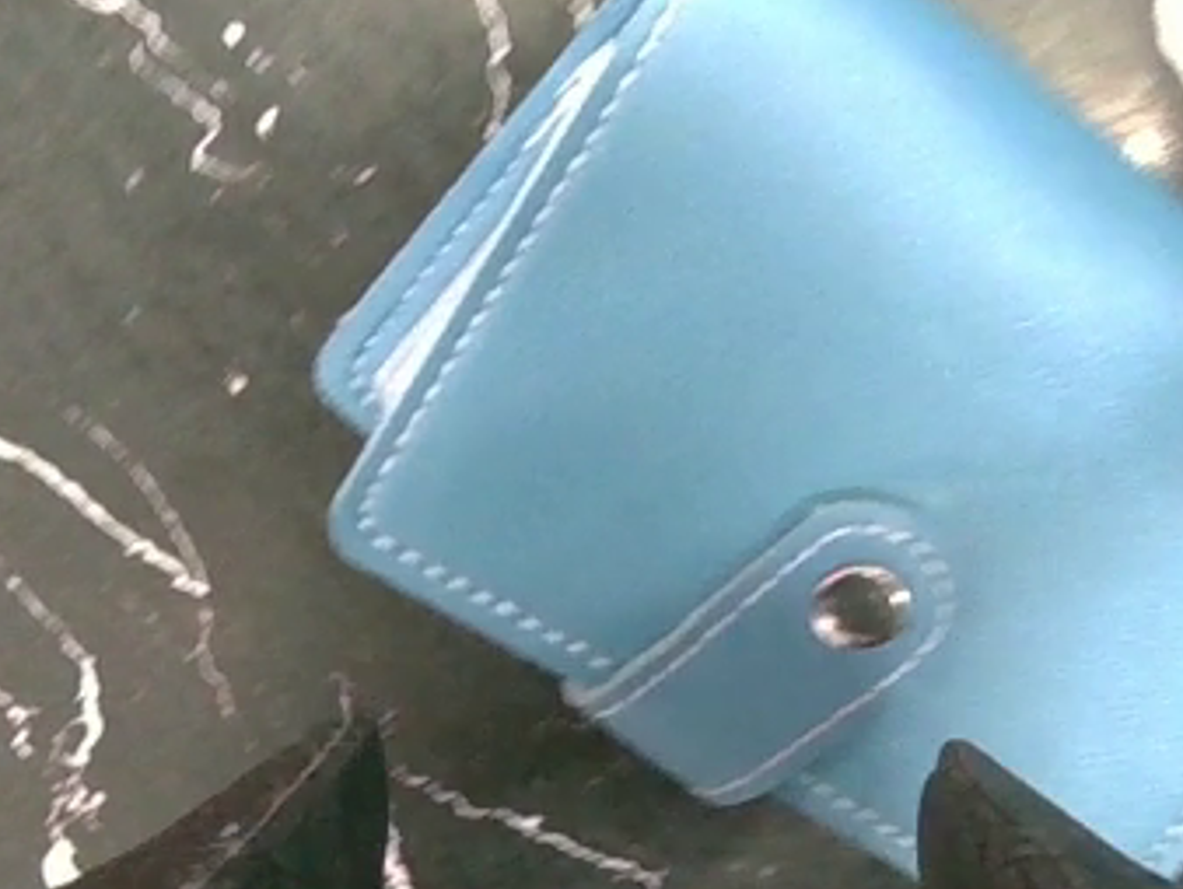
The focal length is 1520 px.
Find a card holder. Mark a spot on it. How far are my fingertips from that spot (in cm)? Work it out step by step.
Where the fingertips would meet: pixel (641, 766), depth ~ 14.9 cm
Card holder: pixel (799, 376), depth ~ 15.3 cm
Ahead = object depth - fingertip depth = 15.3 - 14.9 = 0.4 cm
Right of the fingertips ~ 1.6 cm
Down from the fingertips ~ -3.9 cm
Distance = sqrt(ahead**2 + right**2 + down**2) = sqrt(0.4**2 + 1.6**2 + (-3.9)**2) = 4.2 cm
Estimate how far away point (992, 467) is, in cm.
15.7
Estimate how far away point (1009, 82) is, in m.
0.15
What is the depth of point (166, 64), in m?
0.16
